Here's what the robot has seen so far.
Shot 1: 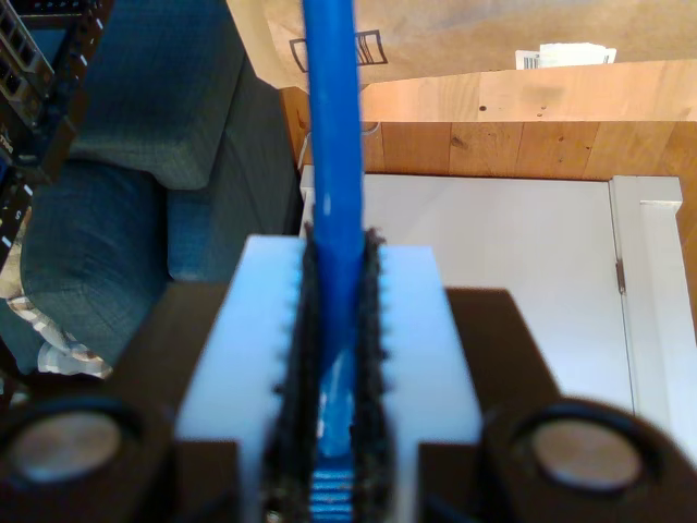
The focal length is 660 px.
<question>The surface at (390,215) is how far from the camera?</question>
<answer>199.8 centimetres</answer>
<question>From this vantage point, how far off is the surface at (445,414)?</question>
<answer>7.1 centimetres</answer>
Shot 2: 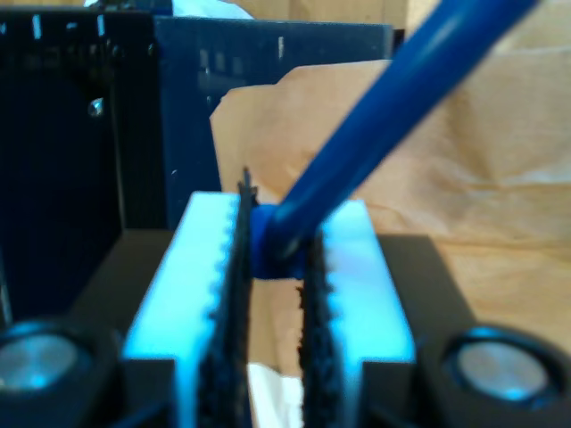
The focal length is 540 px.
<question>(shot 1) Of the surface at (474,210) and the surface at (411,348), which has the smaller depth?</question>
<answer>the surface at (411,348)</answer>
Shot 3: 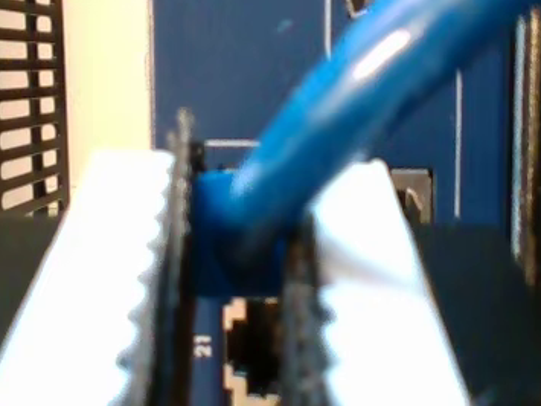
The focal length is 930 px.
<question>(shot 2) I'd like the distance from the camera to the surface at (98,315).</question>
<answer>7.3 centimetres</answer>
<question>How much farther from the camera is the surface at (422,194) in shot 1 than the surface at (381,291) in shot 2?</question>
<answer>195.9 centimetres</answer>
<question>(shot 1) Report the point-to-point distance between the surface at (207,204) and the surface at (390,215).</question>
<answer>89.9 centimetres</answer>
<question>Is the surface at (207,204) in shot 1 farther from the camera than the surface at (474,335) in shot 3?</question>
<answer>yes</answer>
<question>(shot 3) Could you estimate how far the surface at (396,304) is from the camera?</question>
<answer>8.2 centimetres</answer>
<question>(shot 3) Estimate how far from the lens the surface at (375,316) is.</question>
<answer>8.0 centimetres</answer>
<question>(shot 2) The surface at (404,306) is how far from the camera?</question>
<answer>7.7 centimetres</answer>
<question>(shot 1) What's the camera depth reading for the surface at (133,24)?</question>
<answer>116.0 centimetres</answer>
